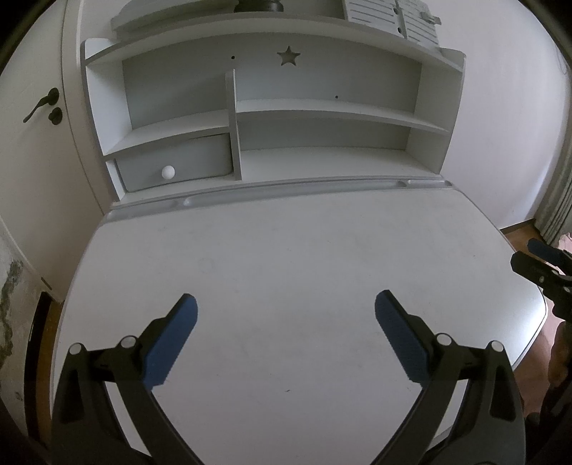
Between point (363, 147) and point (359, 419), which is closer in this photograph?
point (359, 419)

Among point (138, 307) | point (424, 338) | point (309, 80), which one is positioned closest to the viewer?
point (424, 338)

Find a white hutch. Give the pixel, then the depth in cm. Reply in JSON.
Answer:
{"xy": [271, 118], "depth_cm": 33.8}

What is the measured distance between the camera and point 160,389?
0.141 meters

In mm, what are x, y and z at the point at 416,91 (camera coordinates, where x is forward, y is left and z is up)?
(435, -367, 409)

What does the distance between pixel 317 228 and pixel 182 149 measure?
10.68 inches

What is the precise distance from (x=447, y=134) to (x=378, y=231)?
37.6 centimetres

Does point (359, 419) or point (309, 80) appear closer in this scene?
point (359, 419)

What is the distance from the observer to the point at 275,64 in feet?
1.201

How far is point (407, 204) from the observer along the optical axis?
357mm

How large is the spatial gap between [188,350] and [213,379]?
1.51 inches

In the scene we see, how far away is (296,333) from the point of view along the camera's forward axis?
195 millimetres

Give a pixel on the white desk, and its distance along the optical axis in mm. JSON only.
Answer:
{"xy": [286, 250], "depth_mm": 272}

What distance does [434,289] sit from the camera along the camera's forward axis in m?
0.225

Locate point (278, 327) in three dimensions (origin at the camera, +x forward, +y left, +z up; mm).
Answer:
(199, 7, -87)

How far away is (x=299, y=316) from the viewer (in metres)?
0.207

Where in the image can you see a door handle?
(53, 96)

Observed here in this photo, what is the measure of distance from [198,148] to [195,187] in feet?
0.238

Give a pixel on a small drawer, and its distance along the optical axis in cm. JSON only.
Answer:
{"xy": [175, 165], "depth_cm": 35.3}

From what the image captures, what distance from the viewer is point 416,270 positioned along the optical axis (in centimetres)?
24.8

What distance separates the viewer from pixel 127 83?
0.300 metres
